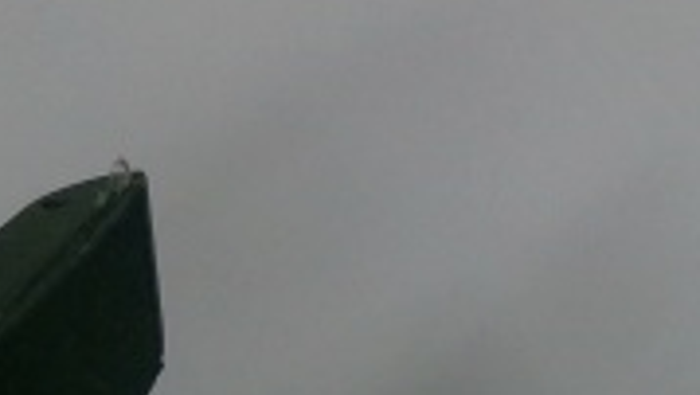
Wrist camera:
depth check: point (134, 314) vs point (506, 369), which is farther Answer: Point (506, 369)
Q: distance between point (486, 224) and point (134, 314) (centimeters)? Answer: 8.8 centimeters
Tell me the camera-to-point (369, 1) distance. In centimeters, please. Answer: 20.2 centimeters
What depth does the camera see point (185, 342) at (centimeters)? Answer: 16.1 centimeters
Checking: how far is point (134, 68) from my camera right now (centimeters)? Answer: 20.0 centimeters
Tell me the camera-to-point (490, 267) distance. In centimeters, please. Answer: 16.0 centimeters
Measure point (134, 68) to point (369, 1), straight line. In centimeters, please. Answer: 5.7 centimeters
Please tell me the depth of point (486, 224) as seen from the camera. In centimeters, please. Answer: 16.5 centimeters
